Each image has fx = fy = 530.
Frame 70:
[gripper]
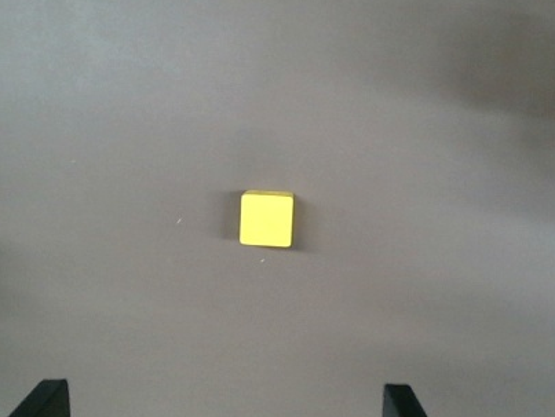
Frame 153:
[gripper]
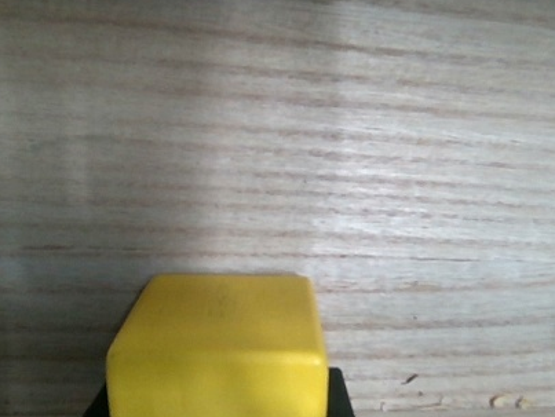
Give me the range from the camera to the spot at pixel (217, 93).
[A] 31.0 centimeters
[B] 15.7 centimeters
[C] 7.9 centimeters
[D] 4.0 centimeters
[B] 15.7 centimeters
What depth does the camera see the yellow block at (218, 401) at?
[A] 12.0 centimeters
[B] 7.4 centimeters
[A] 12.0 centimeters
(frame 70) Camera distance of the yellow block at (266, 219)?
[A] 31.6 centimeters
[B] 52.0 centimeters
[B] 52.0 centimeters
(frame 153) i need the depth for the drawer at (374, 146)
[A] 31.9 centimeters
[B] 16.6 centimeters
[B] 16.6 centimeters
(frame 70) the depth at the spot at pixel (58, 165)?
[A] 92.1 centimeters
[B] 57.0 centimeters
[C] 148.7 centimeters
[B] 57.0 centimeters
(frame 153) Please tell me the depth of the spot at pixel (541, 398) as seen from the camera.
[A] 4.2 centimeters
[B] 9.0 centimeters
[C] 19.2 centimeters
[C] 19.2 centimeters
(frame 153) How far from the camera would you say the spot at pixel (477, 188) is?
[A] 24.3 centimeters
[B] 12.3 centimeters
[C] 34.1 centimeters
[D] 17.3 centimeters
[D] 17.3 centimeters
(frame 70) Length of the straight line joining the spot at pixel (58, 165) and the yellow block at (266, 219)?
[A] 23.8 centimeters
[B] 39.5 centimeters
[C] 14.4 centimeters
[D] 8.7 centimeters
[A] 23.8 centimeters
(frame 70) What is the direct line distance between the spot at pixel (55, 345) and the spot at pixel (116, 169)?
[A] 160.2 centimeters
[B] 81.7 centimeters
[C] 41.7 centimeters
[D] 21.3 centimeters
[D] 21.3 centimeters
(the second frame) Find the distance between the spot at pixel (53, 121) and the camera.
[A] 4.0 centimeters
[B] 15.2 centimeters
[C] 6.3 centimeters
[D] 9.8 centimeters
[B] 15.2 centimeters
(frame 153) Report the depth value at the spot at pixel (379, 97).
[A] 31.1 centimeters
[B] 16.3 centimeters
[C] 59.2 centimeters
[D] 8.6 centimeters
[B] 16.3 centimeters
